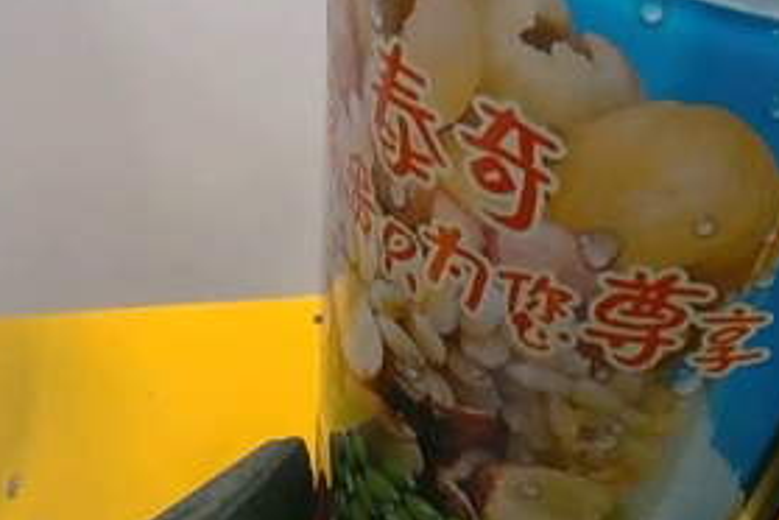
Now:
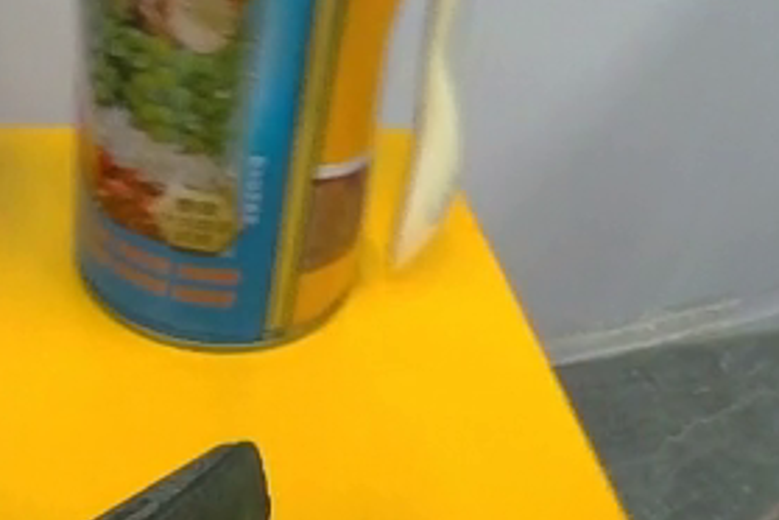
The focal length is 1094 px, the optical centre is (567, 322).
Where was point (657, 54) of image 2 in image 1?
out of view
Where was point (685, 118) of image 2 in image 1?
out of view
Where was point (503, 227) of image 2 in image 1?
hidden
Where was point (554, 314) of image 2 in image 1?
hidden
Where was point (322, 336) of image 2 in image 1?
out of view
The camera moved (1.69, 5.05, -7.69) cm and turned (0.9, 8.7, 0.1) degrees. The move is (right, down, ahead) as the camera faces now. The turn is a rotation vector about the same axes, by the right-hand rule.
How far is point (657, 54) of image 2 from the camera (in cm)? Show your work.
Match in image 1: out of view, so can't triangulate
Depth ~ 63.1 cm
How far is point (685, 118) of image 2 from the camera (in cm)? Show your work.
Match in image 1: out of view, so can't triangulate
Depth ~ 68.3 cm
